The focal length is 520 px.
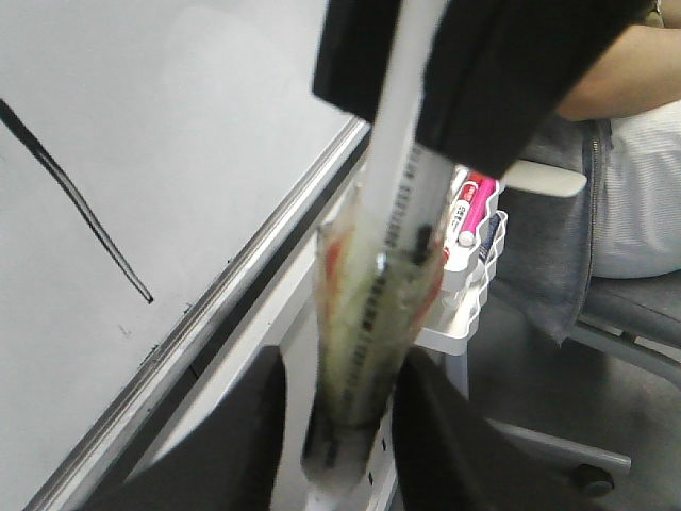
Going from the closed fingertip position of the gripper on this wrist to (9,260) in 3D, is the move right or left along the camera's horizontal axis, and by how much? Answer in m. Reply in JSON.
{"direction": "left", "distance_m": 0.104}

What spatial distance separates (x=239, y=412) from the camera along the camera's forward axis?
8.3 cm

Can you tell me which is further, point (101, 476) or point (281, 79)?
point (281, 79)

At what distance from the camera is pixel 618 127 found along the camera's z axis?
0.598 metres

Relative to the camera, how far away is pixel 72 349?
0.193 meters

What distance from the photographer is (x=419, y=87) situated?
7.6 centimetres

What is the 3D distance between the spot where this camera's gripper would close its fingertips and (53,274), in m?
0.119

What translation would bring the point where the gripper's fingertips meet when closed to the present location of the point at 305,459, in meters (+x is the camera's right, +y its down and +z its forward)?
(-0.007, 0.017, 0.001)

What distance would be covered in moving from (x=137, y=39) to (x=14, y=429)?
14.3 cm

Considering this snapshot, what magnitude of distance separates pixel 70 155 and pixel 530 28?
16.1 cm

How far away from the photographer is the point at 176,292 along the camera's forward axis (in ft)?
0.774

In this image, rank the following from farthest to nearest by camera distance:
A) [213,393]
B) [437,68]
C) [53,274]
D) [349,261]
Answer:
1. [213,393]
2. [53,274]
3. [349,261]
4. [437,68]

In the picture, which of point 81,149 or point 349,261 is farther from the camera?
point 81,149

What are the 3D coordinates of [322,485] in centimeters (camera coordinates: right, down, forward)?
(-0.4, 5.4, 11.4)

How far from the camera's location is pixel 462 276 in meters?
0.436

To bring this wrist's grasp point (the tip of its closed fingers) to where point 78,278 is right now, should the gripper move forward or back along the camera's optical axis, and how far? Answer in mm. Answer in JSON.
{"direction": "forward", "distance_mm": 74}

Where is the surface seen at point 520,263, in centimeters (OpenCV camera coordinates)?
(24.1, 3.9, 70.7)

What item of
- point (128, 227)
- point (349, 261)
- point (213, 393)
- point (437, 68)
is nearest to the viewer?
point (437, 68)

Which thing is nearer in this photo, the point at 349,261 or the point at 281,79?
the point at 349,261

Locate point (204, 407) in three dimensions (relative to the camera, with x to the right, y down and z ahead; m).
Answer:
(-0.069, 0.088, 0.267)

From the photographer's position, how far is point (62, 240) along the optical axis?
0.597 ft

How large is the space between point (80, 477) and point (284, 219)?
0.513ft

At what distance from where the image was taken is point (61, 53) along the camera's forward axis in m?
0.171

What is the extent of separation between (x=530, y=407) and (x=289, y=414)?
2.617ft

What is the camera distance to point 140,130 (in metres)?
0.203

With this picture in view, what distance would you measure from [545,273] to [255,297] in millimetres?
508

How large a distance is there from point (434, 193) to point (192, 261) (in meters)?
0.180
